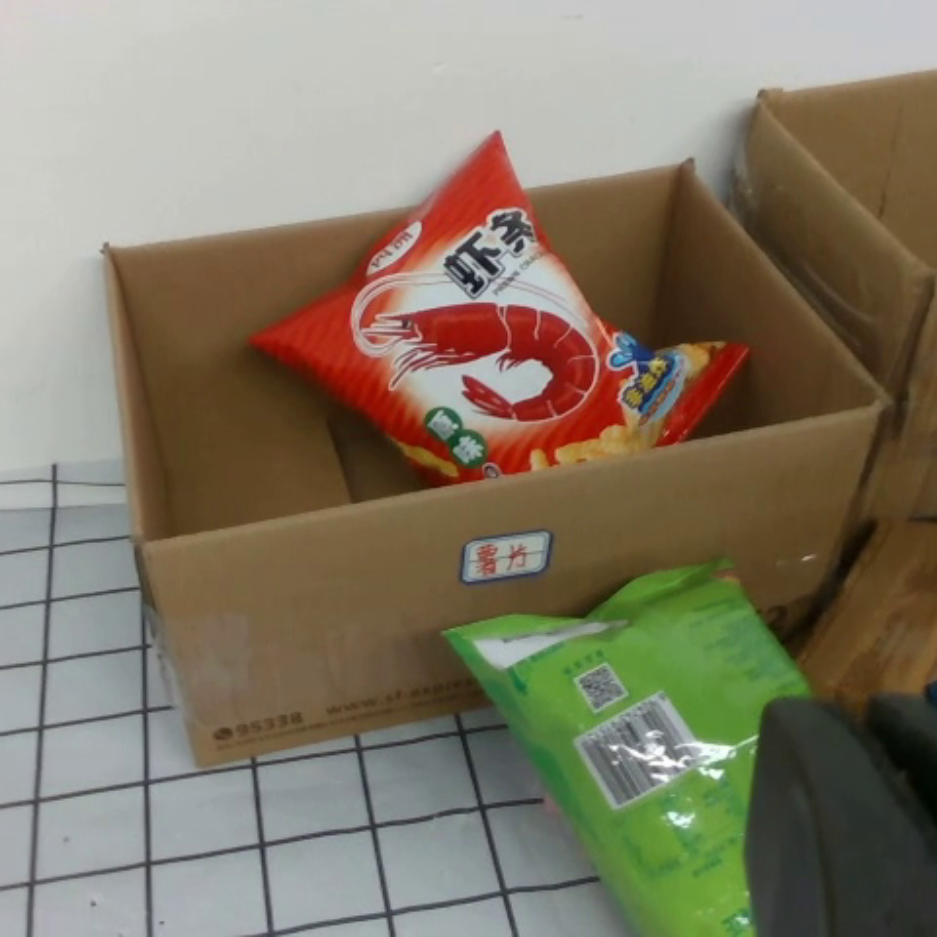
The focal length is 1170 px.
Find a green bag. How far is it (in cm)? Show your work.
Location: (645, 721)
Edges: (561, 808), (792, 661)
Size in the image = √((792 − 561)² + (808 − 661)²) = 274 px
True size ≈ 10.3 cm
Depth = focal length × true size / size in the image = 1170 × 10.3 / 274 = 44.0 cm
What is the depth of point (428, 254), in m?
0.572
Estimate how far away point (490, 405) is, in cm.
55.9
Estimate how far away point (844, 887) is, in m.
0.081
